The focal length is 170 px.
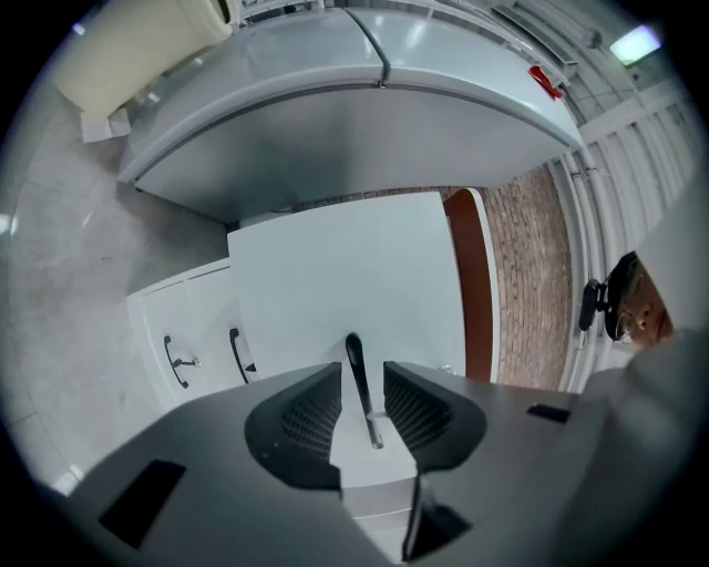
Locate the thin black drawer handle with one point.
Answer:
(355, 367)

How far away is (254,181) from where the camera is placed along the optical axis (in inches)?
17.61

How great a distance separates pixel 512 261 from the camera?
815mm

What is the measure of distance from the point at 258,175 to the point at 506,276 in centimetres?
131.3

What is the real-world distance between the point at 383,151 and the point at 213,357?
662 millimetres

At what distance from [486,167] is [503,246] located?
519 mm

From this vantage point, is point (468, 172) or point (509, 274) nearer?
point (468, 172)

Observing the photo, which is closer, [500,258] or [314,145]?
[314,145]

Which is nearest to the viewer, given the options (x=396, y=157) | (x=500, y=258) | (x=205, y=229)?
(x=396, y=157)

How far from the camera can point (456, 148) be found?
1.354 feet

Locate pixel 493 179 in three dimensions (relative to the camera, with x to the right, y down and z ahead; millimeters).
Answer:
(693, -516, 630)

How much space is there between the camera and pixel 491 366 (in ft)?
0.601

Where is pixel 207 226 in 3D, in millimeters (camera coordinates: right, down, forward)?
(-643, -237, 560)

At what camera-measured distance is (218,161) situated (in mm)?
304

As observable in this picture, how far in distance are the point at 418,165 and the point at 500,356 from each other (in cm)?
119.5

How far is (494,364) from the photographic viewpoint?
0.181 metres

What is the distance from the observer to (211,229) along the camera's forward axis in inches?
22.93

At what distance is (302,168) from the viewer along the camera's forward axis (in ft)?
1.495
